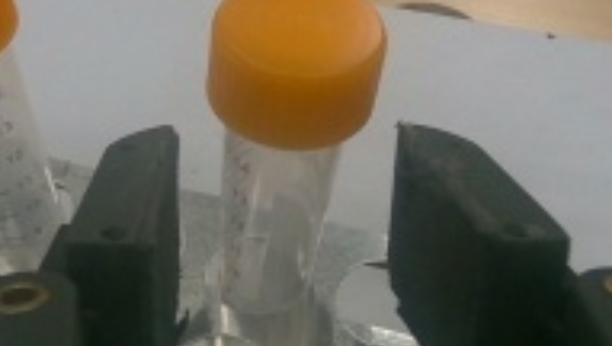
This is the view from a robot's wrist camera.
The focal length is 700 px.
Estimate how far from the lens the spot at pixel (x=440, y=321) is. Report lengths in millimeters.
83

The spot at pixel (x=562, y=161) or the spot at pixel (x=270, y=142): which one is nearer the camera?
spot at pixel (x=270, y=142)

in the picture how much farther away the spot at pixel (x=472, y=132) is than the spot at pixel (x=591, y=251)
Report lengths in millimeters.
36

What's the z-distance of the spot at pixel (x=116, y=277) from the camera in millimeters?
74

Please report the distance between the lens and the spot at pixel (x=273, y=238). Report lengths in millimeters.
92

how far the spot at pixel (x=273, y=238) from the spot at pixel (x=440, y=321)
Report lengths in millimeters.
24

